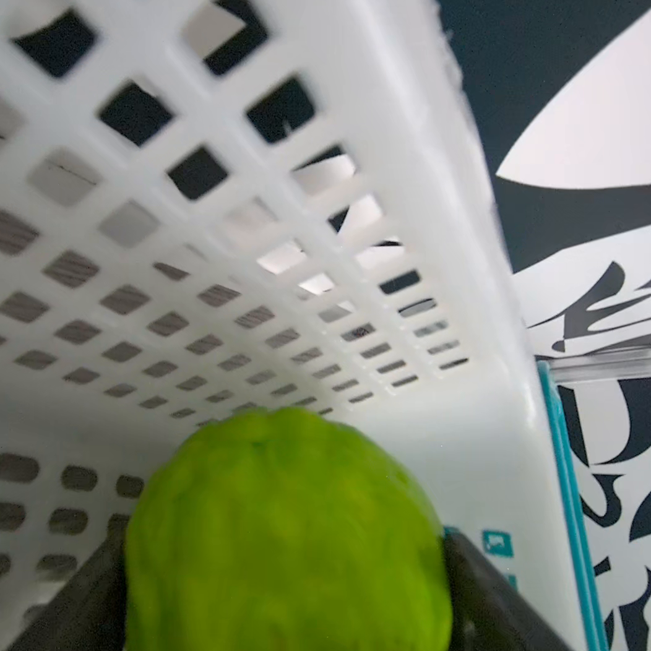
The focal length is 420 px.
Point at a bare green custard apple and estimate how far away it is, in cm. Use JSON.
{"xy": [343, 570], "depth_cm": 7.4}
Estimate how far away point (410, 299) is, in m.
0.095
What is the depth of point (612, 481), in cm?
61.2
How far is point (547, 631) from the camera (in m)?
0.066
